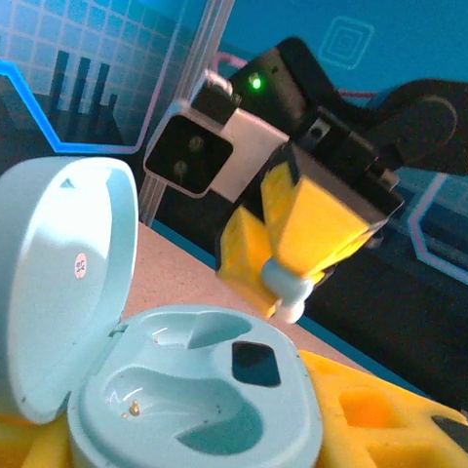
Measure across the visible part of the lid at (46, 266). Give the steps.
Physical span ≈ 3.7 cm
Endpoints: (6, 411), (76, 158)
Span in pixels = √((76 - 6)² + (411 - 158)²) = 263 px
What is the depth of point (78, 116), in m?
0.628
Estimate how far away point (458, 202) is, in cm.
60.8
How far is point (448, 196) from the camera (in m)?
0.613
